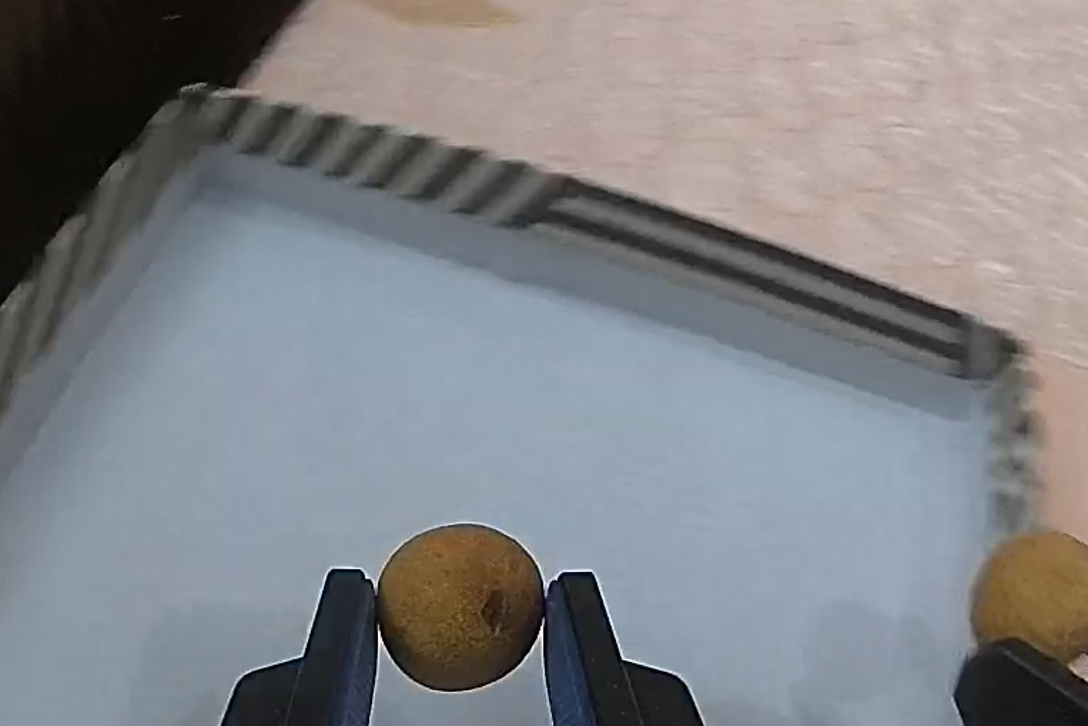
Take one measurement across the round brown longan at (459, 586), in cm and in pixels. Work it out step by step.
Actual size ≈ 2.3 cm
Edges: (459, 524), (459, 692)
Size in the image = 692 - 524 = 168 px
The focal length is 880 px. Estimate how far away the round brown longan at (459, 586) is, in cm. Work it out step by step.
Distance = focal length · actual size / size in the image = 880 · 2.3 / 168 = 12.0 cm
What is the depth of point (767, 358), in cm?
21.4
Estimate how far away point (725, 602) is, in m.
0.178
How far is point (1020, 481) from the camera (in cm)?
16.6
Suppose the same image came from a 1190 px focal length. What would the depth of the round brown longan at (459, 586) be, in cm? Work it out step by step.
Distance = focal length · actual size / size in the image = 1190 · 2.3 / 168 = 16.3 cm
